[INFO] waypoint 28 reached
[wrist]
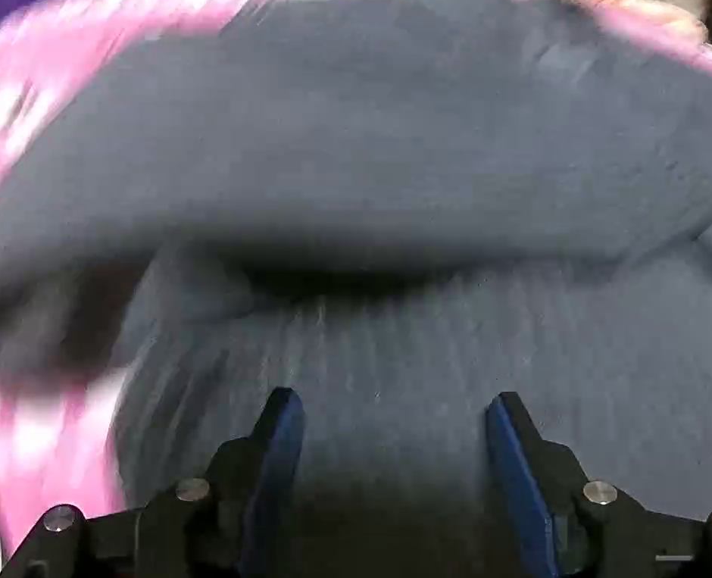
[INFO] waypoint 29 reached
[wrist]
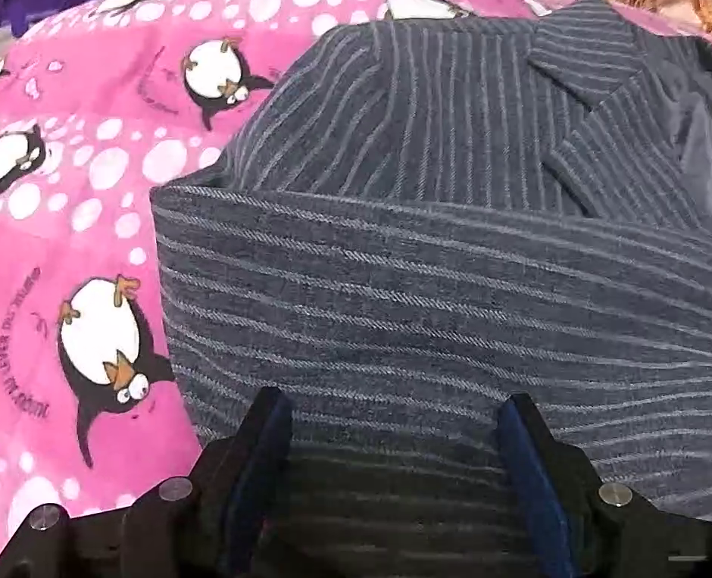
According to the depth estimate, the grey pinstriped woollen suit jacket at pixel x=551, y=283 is 4.7 inches from the camera.
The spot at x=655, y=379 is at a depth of 4.8 inches.
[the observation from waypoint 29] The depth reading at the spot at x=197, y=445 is 4.6 inches.
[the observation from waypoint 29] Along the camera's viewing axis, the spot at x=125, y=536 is 2.5 inches out.
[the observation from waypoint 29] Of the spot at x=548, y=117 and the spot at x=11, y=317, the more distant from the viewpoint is the spot at x=548, y=117.
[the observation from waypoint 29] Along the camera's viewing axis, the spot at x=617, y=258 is 4.8 inches out.
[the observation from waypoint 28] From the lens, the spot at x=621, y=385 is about 5.2 inches away.
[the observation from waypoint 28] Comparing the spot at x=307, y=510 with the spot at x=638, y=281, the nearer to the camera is the spot at x=307, y=510.
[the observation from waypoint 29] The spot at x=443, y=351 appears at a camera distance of 4.7 inches.
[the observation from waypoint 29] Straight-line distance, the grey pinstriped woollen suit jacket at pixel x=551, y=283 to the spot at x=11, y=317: 6.8 inches.
